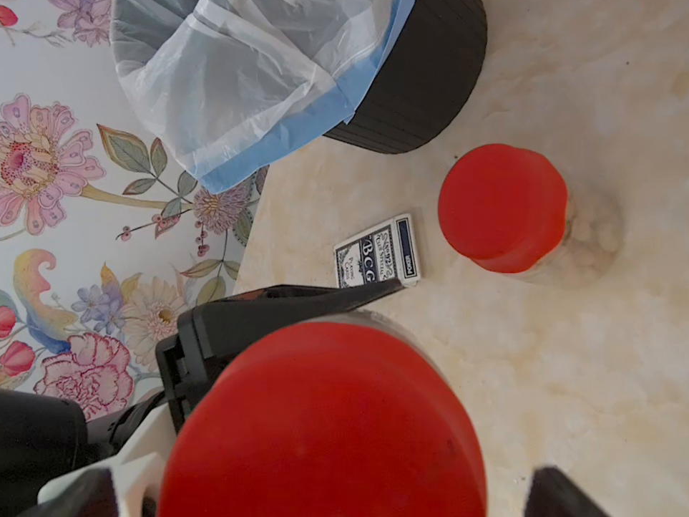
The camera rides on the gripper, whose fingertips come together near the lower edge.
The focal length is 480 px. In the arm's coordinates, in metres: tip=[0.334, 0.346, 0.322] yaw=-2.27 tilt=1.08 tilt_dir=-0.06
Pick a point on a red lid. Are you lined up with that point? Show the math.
Red lid: at (319, 490)
Going straight down, the gripper lands at: (322, 504)
Gap right in the image: about 0.005 m
Gap up in the image: about 0.004 m
Image right, in the arm's axes = (cos(yaw), sin(yaw)) = (cos(-2.27), sin(-2.27)) = (-0.644, -0.765)
Image up, in the arm's axes = (-sin(yaw), cos(yaw)) = (0.765, -0.644)
Move = gap right * image right + gap up * image up = 0.005 * (-0.644, -0.765) + 0.004 * (0.765, -0.644) = (0.000, -0.006) m
New position = tip + move = (0.334, 0.346) + (0.000, -0.006) = (0.334, 0.340) m
Distance to move = sqrt(0.000^2 + (-0.006)^2) = 0.006 m
Lined up (within 0.02 m)? 0.006 < 0.02, so yes
